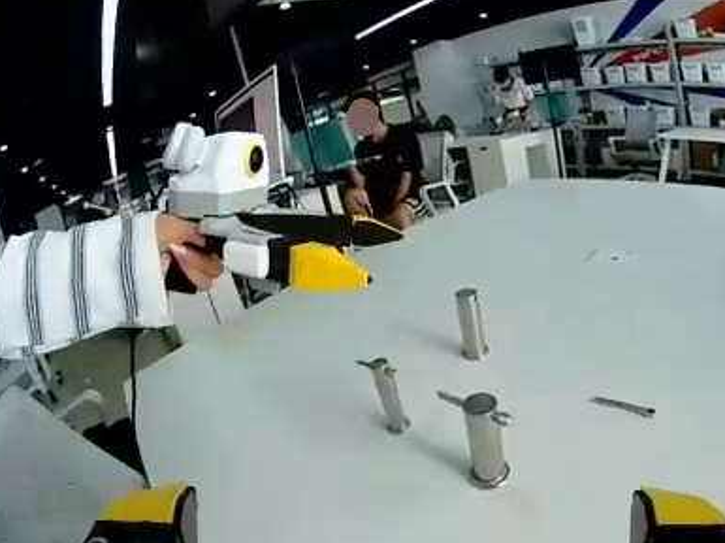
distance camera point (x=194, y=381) about 466 mm
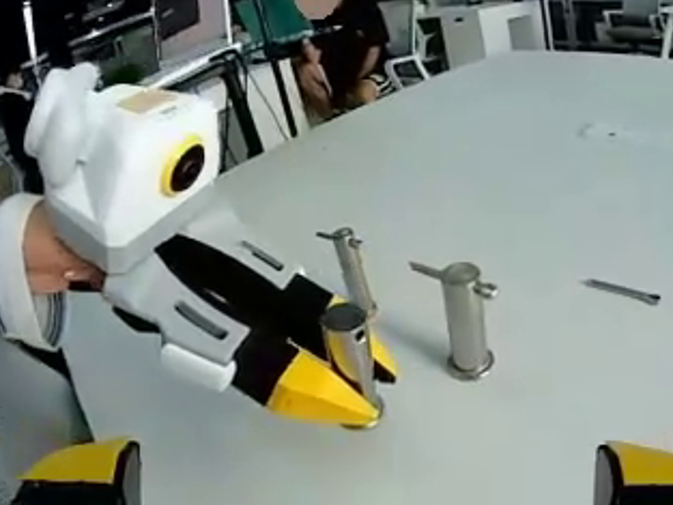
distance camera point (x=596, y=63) about 800 mm
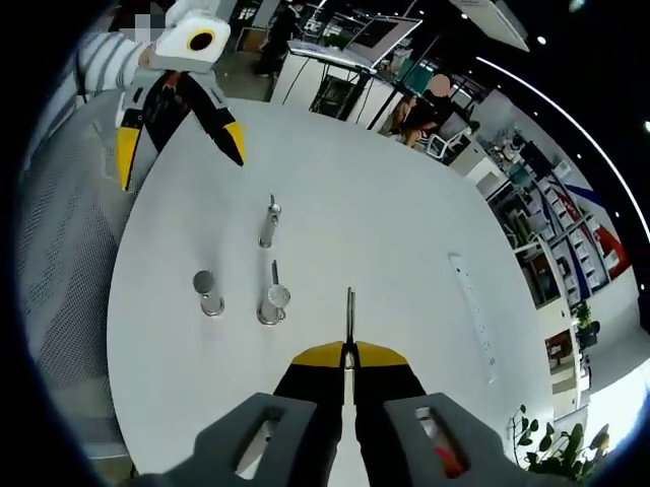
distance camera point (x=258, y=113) about 410 mm
